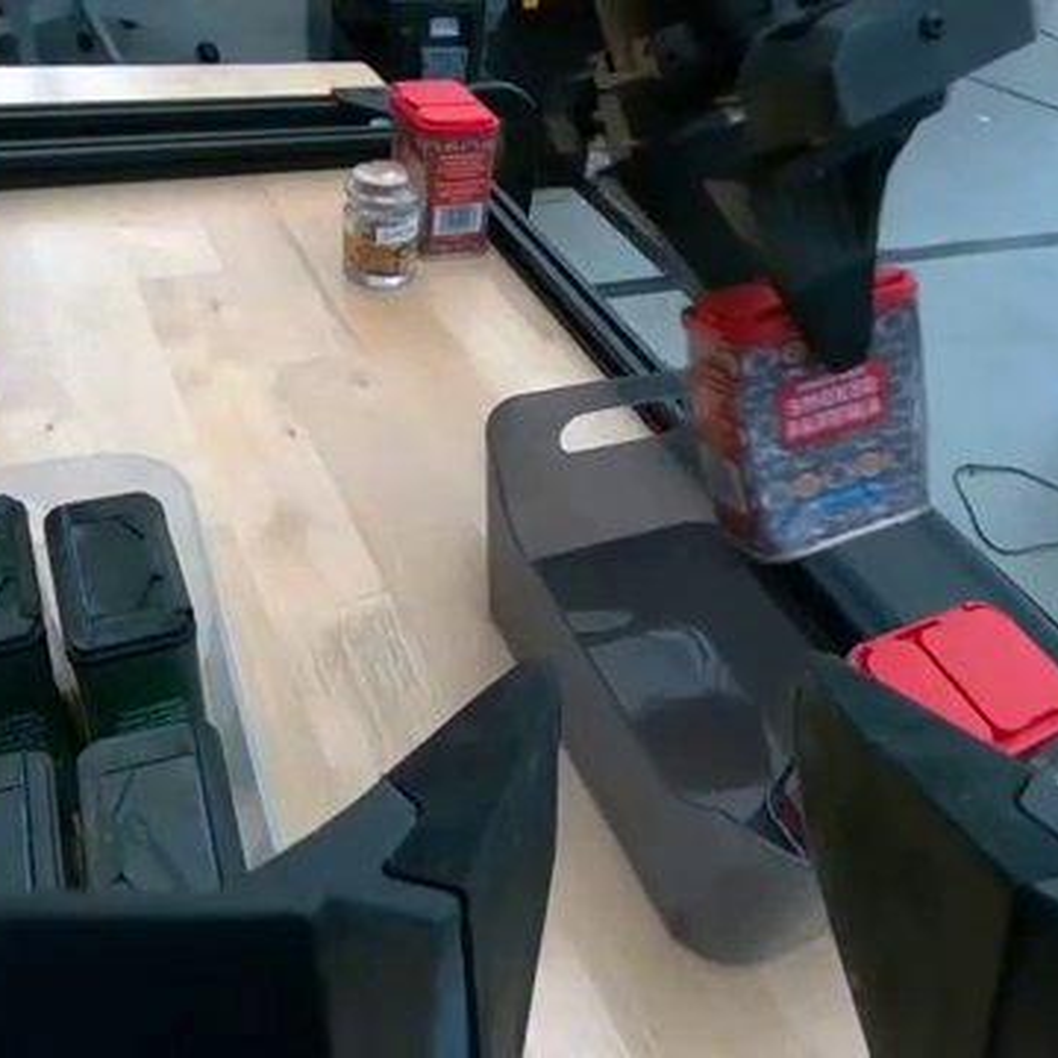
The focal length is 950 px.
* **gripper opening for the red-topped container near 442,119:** 0.050m
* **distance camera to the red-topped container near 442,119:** 0.517m
